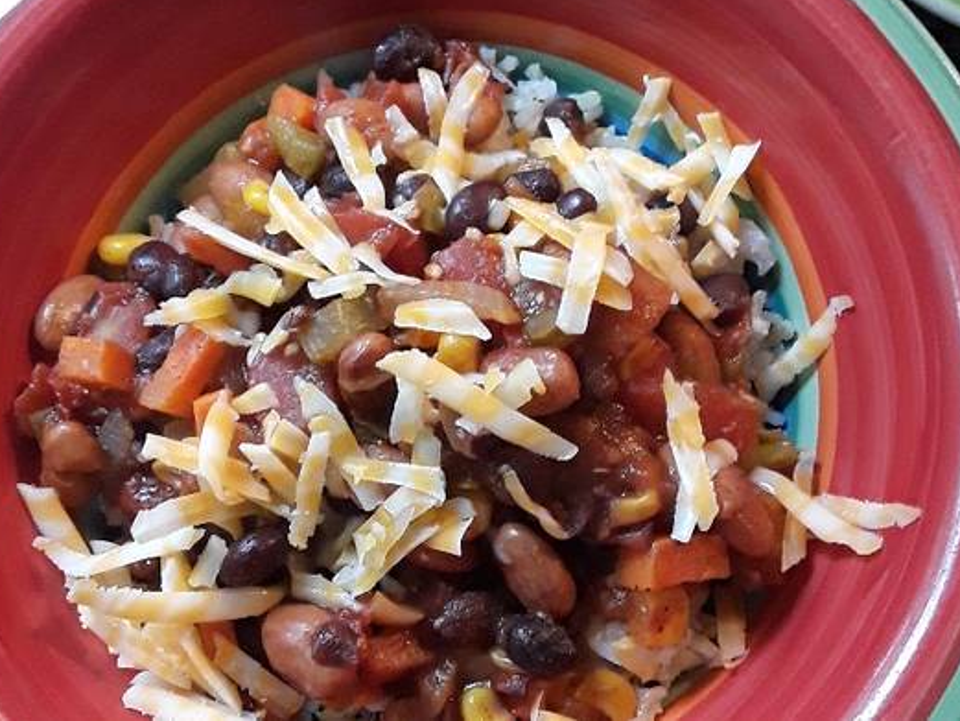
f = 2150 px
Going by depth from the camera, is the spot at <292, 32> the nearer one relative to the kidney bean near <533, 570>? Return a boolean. false
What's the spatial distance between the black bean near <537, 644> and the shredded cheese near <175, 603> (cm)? about 5.5 centimetres
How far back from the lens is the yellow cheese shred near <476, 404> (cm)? about 31.0 centimetres
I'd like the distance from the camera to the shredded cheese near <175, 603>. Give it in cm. about 32.5 centimetres
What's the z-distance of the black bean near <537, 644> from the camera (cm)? about 31.8 centimetres
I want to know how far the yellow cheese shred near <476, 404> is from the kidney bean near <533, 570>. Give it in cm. about 2.8 centimetres
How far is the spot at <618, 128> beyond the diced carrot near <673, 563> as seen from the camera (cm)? about 5.2 centimetres
